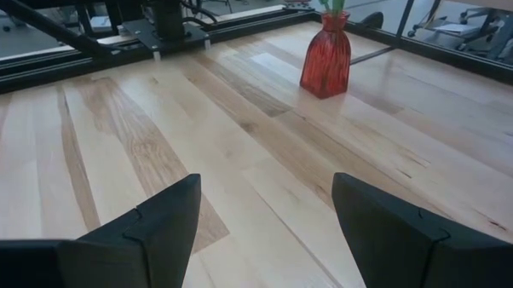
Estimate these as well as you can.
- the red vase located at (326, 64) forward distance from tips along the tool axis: 29.2 centimeters
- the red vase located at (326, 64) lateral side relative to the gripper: right
